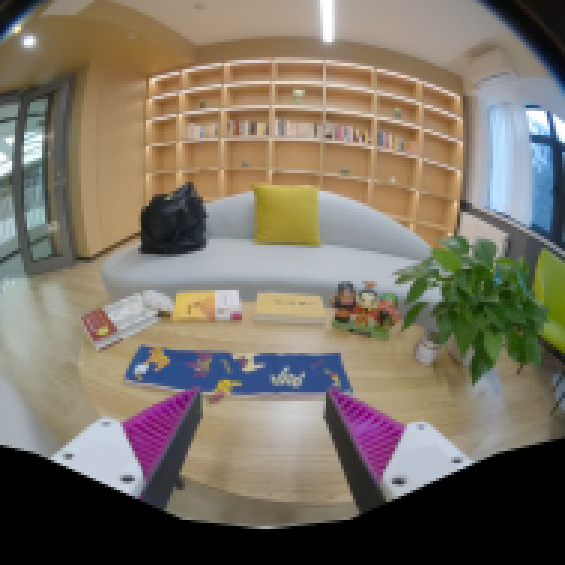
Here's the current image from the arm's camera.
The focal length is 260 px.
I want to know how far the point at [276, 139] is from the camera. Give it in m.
Approx. 2.58 m.
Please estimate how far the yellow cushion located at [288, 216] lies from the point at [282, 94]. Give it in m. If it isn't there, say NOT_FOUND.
Approx. 1.97 m.
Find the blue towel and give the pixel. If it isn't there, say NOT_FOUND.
[258, 375]
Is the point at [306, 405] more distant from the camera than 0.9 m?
No.
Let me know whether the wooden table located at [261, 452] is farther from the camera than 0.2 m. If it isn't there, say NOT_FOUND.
Yes.
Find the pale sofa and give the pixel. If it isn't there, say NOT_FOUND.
[255, 252]
